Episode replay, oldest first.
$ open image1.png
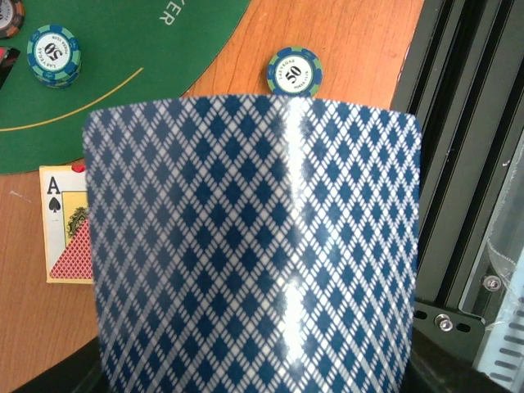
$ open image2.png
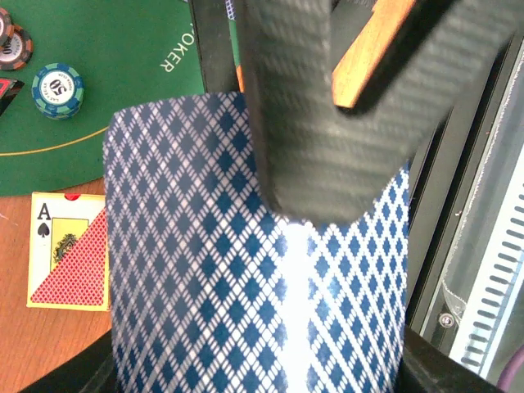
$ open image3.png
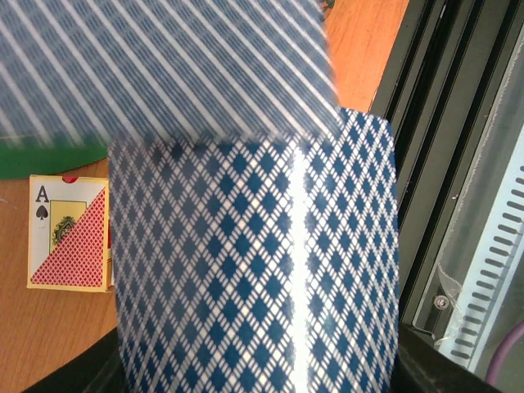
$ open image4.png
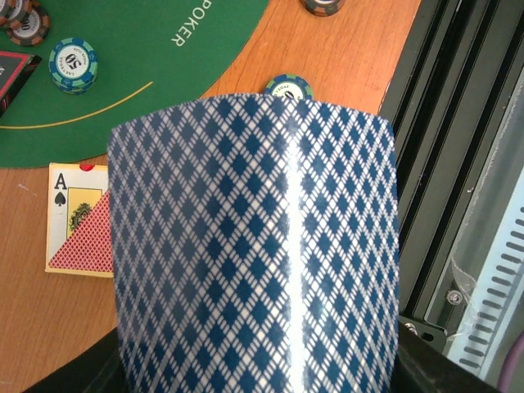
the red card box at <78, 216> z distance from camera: 0.263 m.
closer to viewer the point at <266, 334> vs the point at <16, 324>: The point at <266, 334>.
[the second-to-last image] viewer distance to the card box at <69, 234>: 0.254 m.
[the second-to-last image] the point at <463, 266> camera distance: 0.282 m.
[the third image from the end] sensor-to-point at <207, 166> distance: 0.049 m.
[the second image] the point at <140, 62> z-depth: 0.271 m.
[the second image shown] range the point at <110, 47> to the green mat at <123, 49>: 0.011 m.
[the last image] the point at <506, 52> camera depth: 0.270 m.
